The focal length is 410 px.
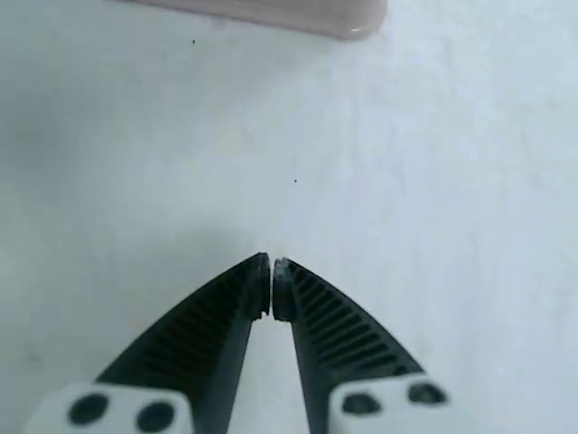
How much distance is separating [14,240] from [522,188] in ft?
0.658

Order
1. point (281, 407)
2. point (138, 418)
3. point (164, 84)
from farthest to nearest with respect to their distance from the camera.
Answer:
1. point (164, 84)
2. point (281, 407)
3. point (138, 418)

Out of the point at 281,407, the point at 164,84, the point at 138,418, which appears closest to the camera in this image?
the point at 138,418

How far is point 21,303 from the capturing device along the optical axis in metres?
0.148

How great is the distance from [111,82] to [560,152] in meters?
0.193

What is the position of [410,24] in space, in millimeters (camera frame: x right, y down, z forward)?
(58, -85, 188)

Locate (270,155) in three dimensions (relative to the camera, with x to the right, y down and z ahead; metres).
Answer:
(-0.006, -0.023, 0.168)

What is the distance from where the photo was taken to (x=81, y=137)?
16.5cm

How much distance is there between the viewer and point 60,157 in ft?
0.533

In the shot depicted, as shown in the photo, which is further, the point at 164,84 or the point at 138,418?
the point at 164,84

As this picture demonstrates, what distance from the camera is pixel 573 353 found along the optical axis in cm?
15.5

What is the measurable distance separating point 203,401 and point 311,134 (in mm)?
117

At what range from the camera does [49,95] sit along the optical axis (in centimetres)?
16.9

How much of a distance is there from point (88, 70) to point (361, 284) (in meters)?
0.143

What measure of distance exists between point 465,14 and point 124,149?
16.5cm

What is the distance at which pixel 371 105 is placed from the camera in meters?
0.176

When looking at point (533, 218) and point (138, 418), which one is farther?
point (533, 218)

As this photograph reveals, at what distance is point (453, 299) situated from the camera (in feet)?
0.516

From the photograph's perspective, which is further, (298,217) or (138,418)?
(298,217)

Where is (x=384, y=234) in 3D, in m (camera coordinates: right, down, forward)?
(0.040, 0.009, 0.162)

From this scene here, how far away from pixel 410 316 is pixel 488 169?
70mm

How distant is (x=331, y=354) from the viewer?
9.2 cm

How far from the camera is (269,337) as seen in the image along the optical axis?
0.492ft
